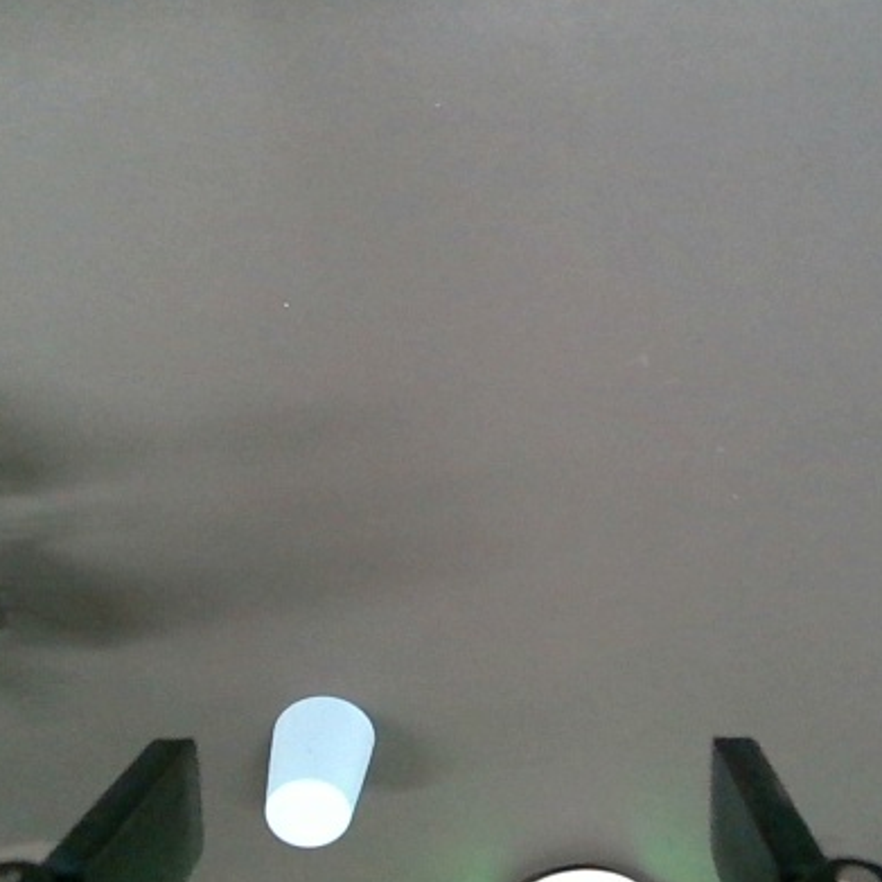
[request] Width of the blue cup @ (321, 770) please. Give it in meters. A rough figure will do.
[reply] Approximately 0.07 m
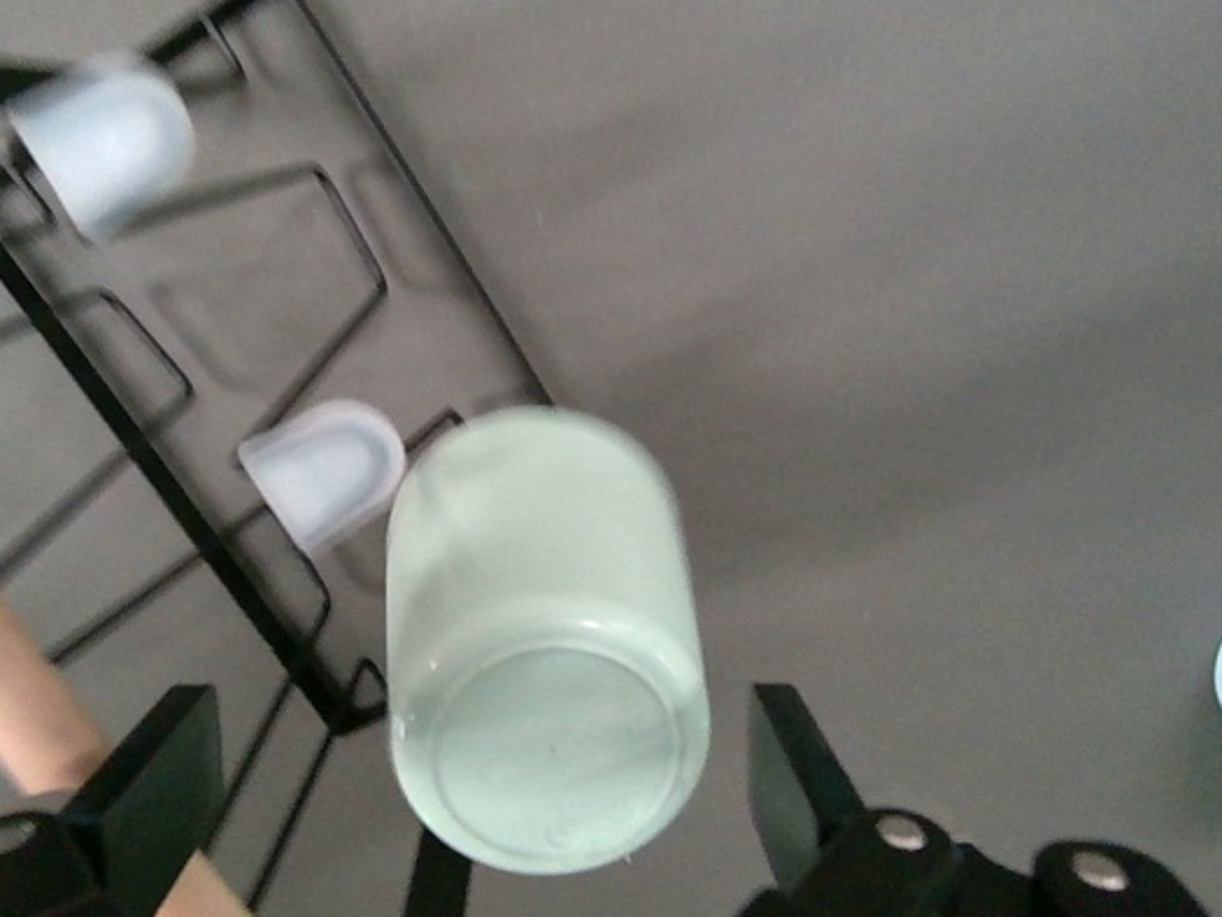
[request] Width of the pale grey-green cup @ (541, 638) please. Give it in meters. A rough figure will do.
[reply] Approximately 0.06 m
